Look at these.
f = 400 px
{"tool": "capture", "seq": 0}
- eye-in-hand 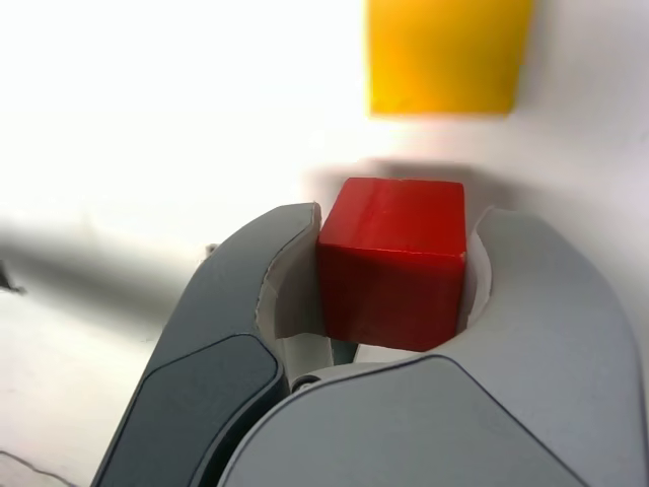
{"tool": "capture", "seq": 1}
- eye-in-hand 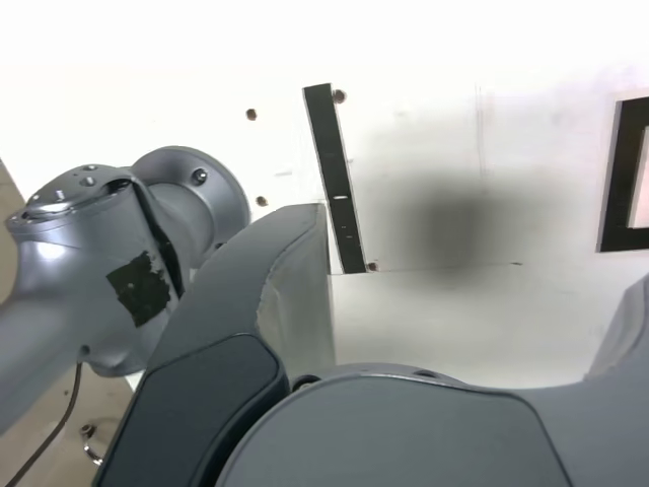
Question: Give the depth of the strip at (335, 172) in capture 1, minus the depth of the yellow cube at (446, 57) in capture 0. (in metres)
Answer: 0.190 m

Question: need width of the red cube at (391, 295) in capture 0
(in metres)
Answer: approximately 0.038 m

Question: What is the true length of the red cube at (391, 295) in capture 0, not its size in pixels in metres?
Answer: approximately 0.054 m

